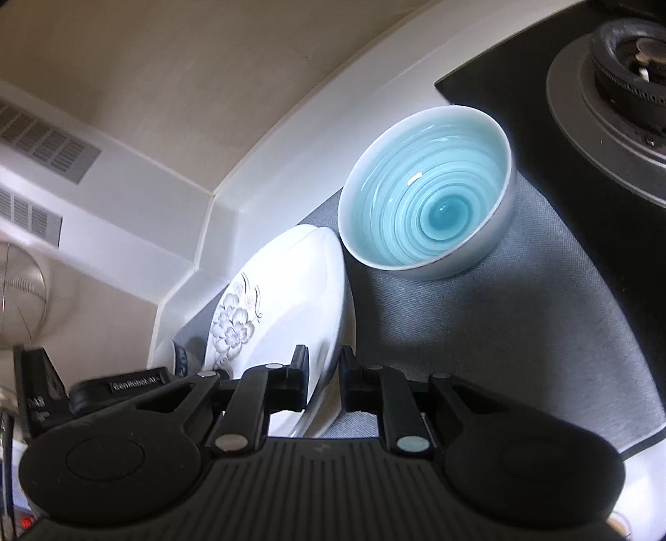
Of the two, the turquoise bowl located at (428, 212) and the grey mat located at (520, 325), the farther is the turquoise bowl.
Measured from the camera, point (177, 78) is twelve inches away.
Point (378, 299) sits nine inches from the camera.
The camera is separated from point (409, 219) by eight inches.
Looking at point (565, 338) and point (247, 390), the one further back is point (565, 338).
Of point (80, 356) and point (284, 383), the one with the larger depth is point (80, 356).
